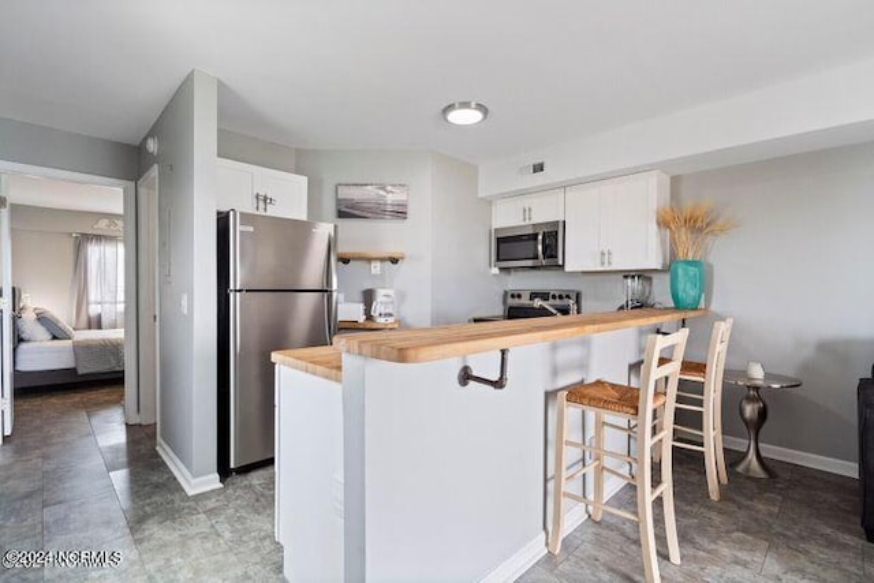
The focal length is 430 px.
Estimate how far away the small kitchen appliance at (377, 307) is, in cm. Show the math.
Endpoints: (379, 287), (379, 323)
Actual size ≈ 30.2 cm
Size in the image = 323 - 287 = 36 px
Depth = focal length × actual size / size in the image = 430 × 30.2 / 36 = 360.7 cm
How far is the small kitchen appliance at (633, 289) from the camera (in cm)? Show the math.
Endpoints: (635, 273), (635, 308)
Actual size ≈ 29.4 cm
Size in the image = 308 - 273 = 35 px
Depth = focal length × actual size / size in the image = 430 × 29.4 / 35 = 361.2 cm
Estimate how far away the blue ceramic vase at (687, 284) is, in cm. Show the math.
Endpoints: (687, 259), (687, 309)
Actual size ≈ 33.8 cm
Size in the image = 309 - 259 = 50 px
Depth = focal length × actual size / size in the image = 430 × 33.8 / 50 = 290.7 cm
